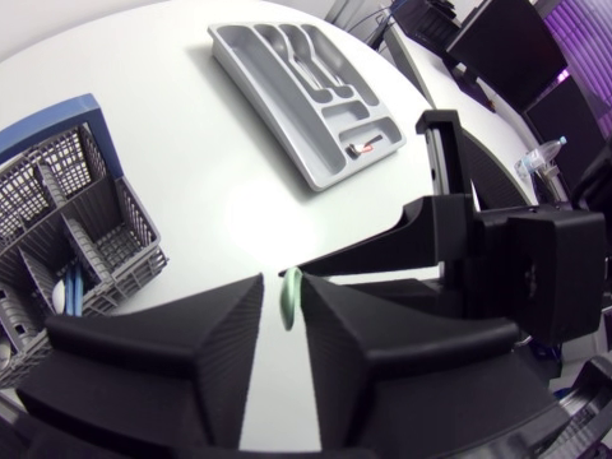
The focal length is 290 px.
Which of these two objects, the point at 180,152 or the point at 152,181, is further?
the point at 180,152

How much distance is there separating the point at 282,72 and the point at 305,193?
221 mm

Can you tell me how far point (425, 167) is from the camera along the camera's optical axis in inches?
23.91

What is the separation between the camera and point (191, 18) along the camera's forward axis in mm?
468

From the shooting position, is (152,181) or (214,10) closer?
(152,181)

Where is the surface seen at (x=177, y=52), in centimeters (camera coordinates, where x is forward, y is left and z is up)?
(41.7, 22.9, 32.0)

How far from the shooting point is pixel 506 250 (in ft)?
0.34

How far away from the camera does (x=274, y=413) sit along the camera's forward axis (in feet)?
0.96

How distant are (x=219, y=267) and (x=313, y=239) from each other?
13.7 cm

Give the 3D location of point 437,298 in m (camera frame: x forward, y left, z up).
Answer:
(0.116, -0.058, -0.031)

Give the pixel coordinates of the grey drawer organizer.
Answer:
(307, 88)

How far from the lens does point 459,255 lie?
11.4 centimetres

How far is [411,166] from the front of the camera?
0.58 meters

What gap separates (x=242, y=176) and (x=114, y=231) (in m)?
0.19

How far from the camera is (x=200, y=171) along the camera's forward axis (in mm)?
362

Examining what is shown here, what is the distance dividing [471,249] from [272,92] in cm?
46.0

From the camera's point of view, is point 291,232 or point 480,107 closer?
point 291,232

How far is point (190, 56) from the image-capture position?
0.43 m

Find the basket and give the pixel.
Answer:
(27, 255)
